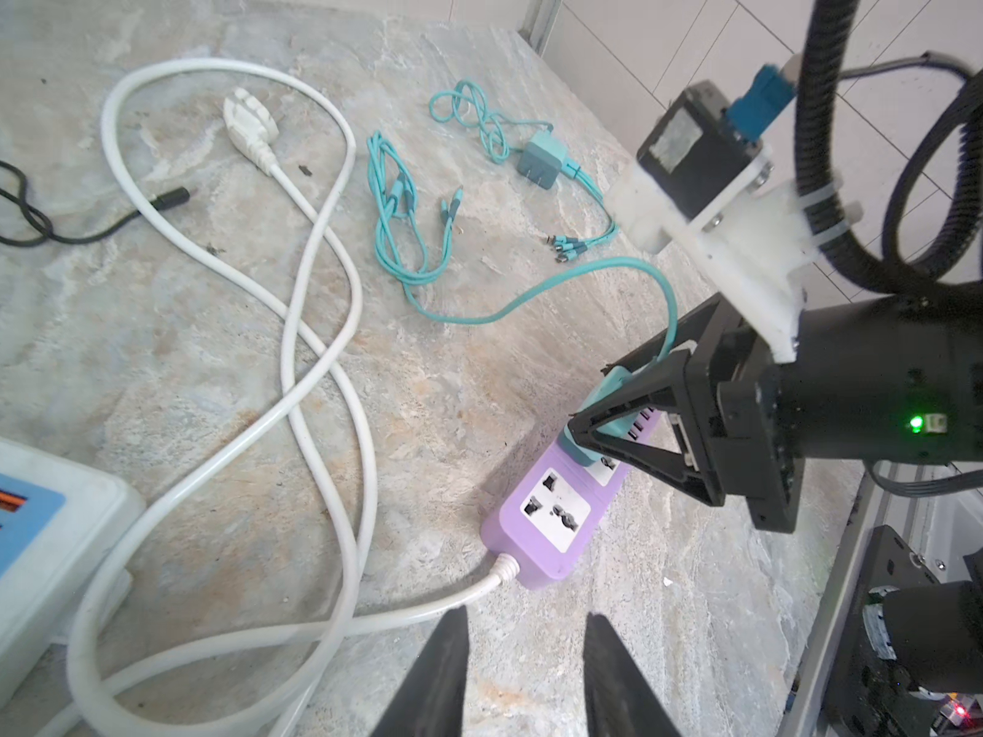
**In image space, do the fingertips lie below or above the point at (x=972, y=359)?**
below

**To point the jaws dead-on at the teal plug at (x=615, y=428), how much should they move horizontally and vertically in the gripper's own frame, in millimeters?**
right by 51, down by 27

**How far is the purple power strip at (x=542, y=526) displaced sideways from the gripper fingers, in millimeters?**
right by 12

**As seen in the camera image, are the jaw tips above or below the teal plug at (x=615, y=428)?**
below

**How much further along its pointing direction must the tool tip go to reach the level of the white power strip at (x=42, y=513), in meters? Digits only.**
0.056

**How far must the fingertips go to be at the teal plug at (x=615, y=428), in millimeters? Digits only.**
137

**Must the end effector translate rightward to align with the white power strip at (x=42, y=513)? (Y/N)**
N

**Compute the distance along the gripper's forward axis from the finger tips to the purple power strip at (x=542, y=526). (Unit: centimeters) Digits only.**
10.9

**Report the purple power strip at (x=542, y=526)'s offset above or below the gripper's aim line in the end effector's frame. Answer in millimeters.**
down by 75

